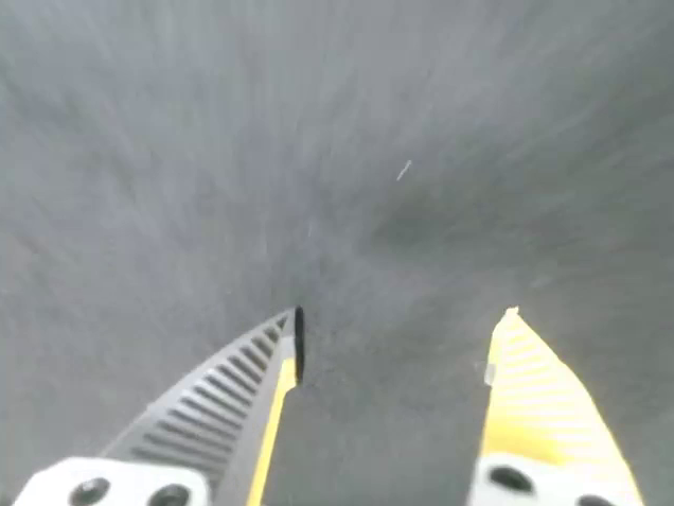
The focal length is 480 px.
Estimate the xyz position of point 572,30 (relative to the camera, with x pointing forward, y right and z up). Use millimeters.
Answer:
(122, 59, 56)

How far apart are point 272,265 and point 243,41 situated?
0.239 ft

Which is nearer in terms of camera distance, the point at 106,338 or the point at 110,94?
the point at 110,94

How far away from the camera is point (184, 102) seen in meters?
0.134

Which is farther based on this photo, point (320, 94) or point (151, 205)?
point (151, 205)

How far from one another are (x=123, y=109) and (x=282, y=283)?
0.075 meters

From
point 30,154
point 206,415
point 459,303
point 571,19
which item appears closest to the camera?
point 206,415

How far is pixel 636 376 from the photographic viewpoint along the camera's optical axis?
196 millimetres

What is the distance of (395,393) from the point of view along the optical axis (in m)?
0.202

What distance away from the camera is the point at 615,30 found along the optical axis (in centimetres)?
12.2

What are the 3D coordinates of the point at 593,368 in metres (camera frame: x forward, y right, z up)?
(0.194, 0.101, -0.046)

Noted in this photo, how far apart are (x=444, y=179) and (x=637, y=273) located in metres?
0.078

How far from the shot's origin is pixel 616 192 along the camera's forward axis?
15.0 cm

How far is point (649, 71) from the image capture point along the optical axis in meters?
0.128

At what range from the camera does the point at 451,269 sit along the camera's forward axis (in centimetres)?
16.7

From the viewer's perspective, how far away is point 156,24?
0.122 meters

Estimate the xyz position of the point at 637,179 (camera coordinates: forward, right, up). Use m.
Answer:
(0.147, 0.090, 0.022)

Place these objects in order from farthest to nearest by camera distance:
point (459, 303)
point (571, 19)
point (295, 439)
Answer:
point (295, 439) → point (459, 303) → point (571, 19)

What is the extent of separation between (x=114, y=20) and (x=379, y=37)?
0.068m

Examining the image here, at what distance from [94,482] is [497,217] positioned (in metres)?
0.129

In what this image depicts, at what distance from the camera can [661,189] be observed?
0.489ft

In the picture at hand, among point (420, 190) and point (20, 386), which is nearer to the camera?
point (420, 190)

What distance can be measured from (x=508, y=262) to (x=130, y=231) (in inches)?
5.01
